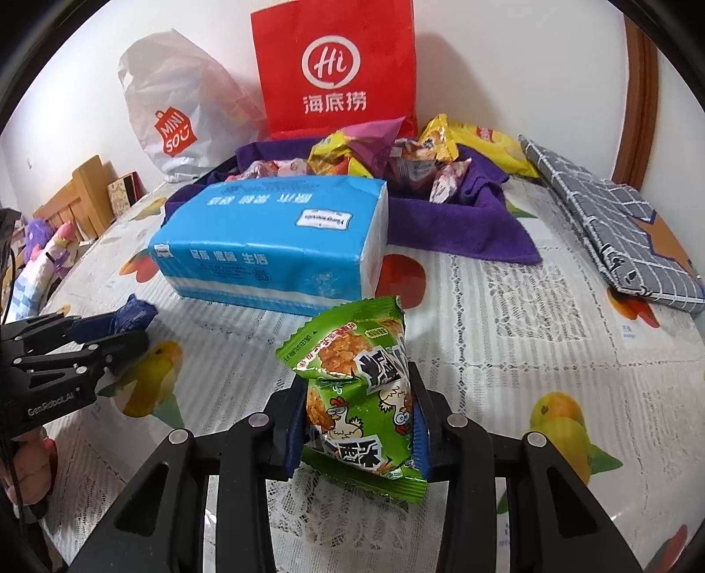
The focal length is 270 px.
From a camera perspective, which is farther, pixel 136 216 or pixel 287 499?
pixel 136 216

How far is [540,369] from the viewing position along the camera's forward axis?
0.129m

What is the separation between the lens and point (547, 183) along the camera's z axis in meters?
0.283

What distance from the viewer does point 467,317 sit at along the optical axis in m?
0.159

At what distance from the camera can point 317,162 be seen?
0.204 metres

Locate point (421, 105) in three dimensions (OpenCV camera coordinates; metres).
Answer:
(0.110, -0.341, 0.377)

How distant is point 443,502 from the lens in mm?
88

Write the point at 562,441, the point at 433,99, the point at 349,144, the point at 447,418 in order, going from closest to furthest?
the point at 447,418, the point at 562,441, the point at 349,144, the point at 433,99

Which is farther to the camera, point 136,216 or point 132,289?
point 136,216

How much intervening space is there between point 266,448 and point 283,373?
2.90 inches

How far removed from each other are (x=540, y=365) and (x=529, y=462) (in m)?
0.098

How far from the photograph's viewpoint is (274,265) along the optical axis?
5.19 inches

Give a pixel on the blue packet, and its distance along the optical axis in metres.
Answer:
[132, 315], 0.141 metres

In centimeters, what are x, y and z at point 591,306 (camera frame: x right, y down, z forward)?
(18.1, 0.5, 15.3)

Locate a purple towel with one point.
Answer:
(463, 229)

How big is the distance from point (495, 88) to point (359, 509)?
562 millimetres

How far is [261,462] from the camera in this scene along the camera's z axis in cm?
6.2

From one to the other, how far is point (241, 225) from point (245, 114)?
0.360 meters

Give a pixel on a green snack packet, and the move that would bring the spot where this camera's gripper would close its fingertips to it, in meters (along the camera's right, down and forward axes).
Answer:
(357,388), offset (-0.001, -0.009, -0.048)

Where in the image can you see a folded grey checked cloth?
(617,229)

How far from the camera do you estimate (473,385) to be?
0.128m
